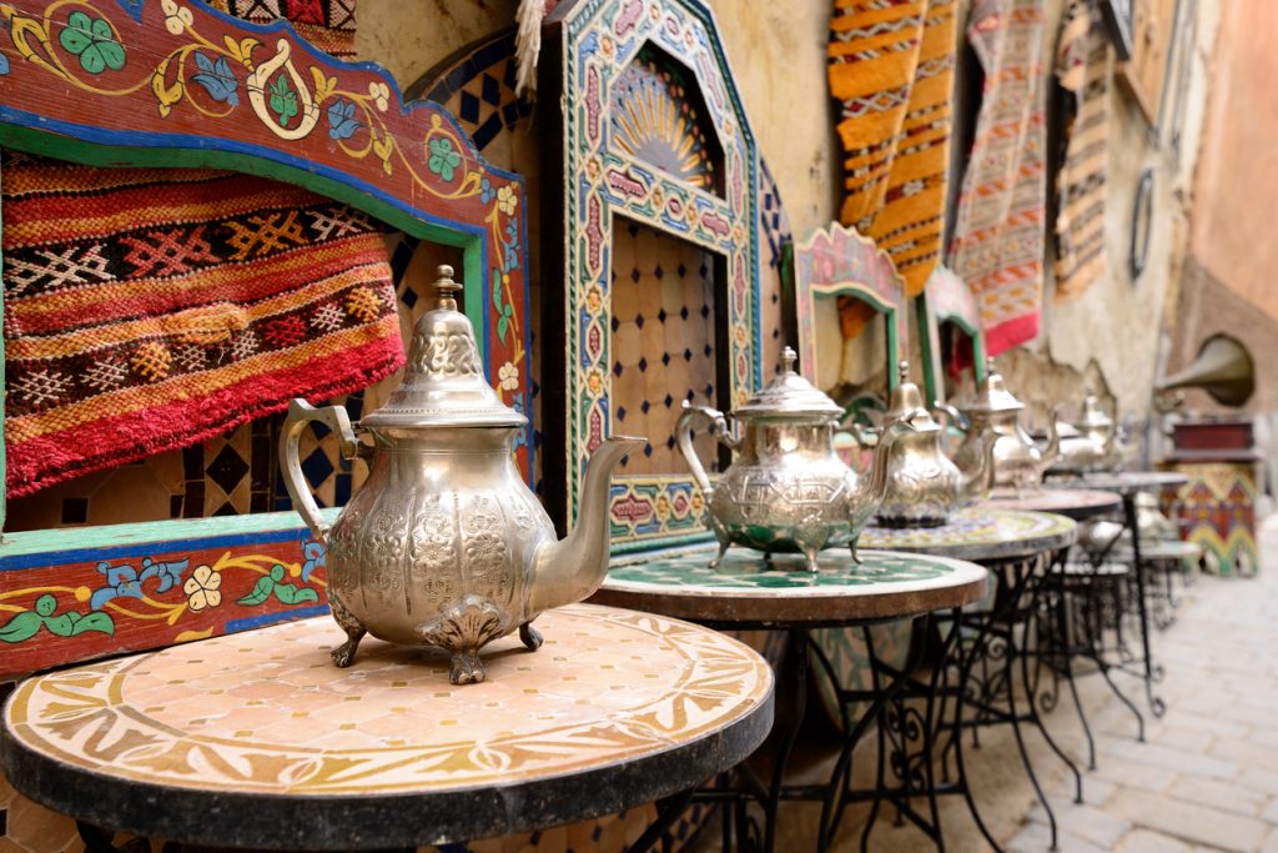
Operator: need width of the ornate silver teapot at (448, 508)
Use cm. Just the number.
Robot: 23.4
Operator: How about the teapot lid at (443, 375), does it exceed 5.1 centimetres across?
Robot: Yes.
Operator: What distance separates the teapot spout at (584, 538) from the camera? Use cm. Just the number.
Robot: 83.6
